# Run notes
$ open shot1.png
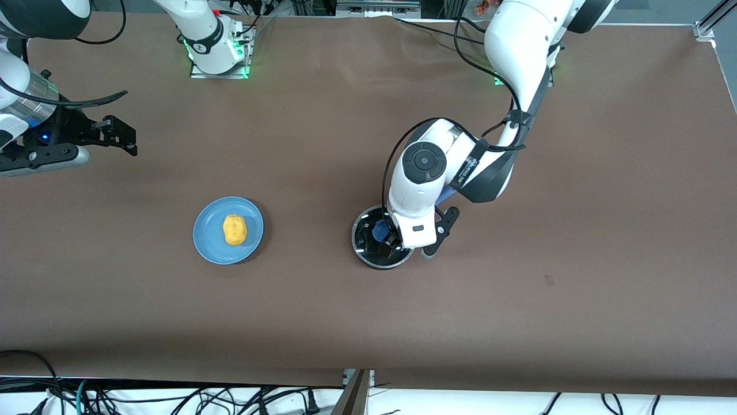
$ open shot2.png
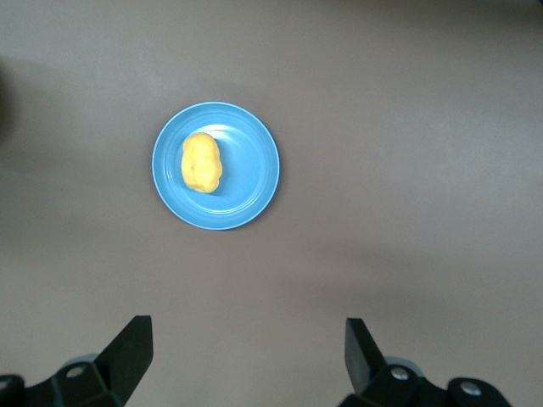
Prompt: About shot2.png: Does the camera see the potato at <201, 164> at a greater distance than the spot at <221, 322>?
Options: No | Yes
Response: No

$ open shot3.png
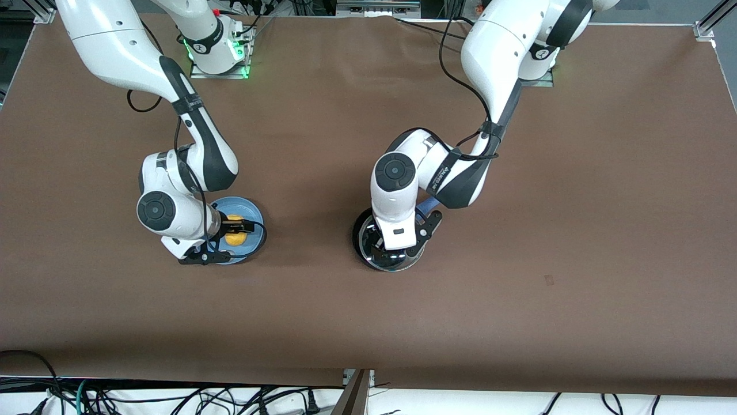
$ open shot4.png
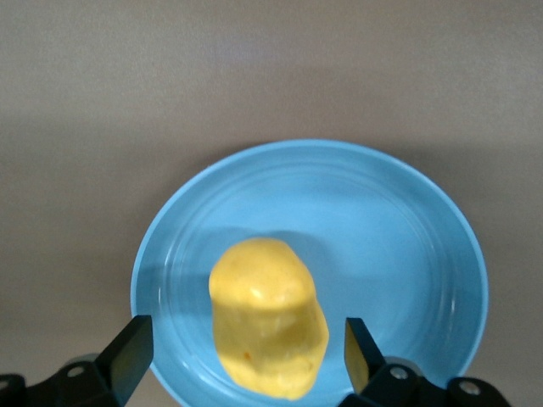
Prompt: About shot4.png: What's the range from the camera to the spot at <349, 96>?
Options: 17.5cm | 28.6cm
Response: 17.5cm

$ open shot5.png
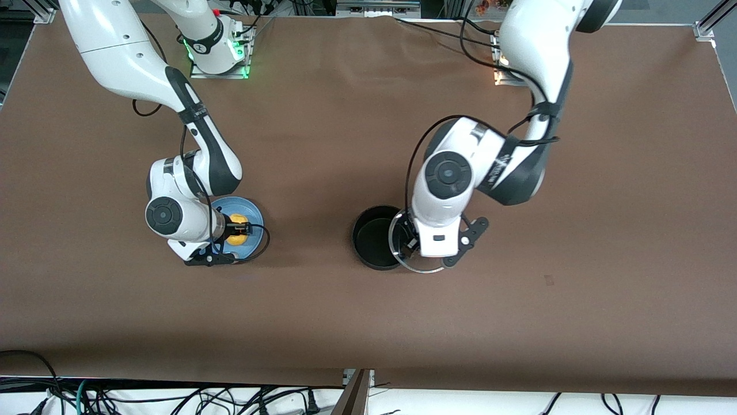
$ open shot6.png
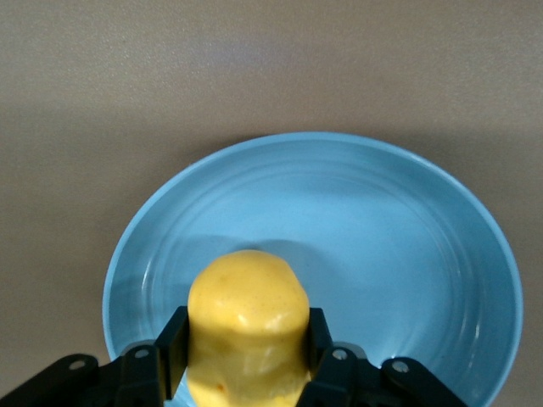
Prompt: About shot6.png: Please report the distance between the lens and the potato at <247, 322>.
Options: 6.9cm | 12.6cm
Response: 12.6cm

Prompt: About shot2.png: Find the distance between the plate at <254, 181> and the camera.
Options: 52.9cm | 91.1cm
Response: 52.9cm

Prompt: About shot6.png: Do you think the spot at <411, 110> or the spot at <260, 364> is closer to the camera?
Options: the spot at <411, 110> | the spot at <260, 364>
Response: the spot at <260, 364>

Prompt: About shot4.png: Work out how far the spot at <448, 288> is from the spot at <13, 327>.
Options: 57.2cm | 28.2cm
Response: 28.2cm

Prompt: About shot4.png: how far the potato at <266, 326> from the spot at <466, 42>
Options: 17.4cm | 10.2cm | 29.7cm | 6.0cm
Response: 17.4cm

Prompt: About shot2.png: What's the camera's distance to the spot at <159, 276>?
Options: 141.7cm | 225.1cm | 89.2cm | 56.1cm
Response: 56.1cm

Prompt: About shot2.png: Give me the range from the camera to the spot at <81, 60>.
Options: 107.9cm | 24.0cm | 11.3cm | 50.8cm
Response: 50.8cm

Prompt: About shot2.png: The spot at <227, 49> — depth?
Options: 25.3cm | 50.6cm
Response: 50.6cm

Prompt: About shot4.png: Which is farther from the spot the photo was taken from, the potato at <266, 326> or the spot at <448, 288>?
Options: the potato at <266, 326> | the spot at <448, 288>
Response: the spot at <448, 288>

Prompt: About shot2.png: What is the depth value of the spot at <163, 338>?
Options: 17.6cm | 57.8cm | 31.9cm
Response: 57.8cm

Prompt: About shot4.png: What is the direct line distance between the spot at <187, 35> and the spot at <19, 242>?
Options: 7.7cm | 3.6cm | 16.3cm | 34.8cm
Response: 16.3cm

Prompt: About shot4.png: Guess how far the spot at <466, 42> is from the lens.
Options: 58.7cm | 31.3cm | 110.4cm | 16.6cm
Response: 16.6cm

